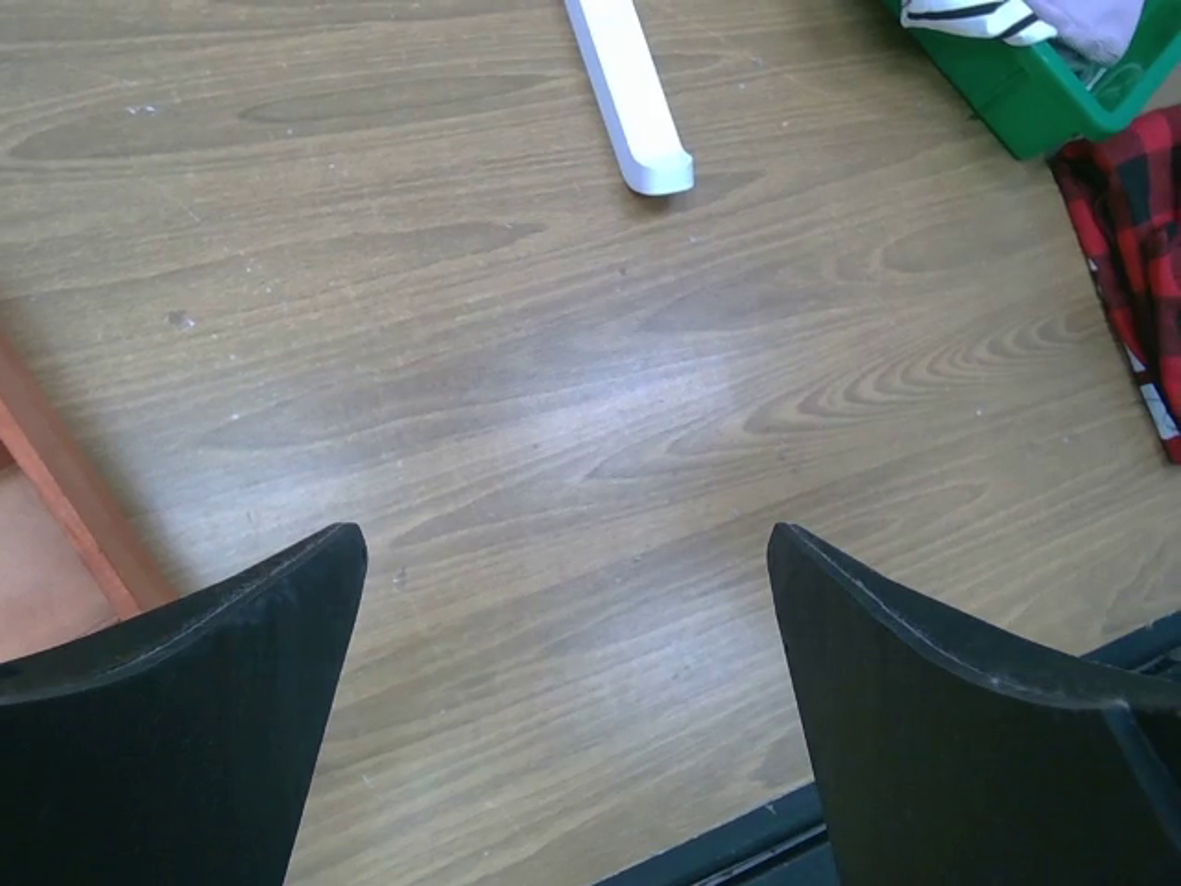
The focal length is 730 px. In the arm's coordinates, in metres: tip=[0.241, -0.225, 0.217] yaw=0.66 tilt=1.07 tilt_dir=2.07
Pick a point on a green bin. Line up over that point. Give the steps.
Green bin: at (1023, 91)
Where the gripper would land: (465, 563)
Gap right in the picture ≈ 0.313 m
Gap up in the picture ≈ 0.276 m
Picture right, in the arm's axes = (cos(yaw), sin(yaw)) = (cos(0.66), sin(0.66)) = (0.790, 0.613)
Picture up, in the arm's axes = (-sin(yaw), cos(yaw)) = (-0.613, 0.790)
Move = gap right × picture right + gap up × picture up = 0.313 × (0.790, 0.613) + 0.276 × (-0.613, 0.790) = (0.078, 0.410) m
Goal = tip + move = (0.241, -0.225) + (0.078, 0.410) = (0.319, 0.185) m
Distance to move = √(0.078² + 0.410²) = 0.417 m
Already lined up (within 0.02 m)? 0.417 ≥ 0.02, so no
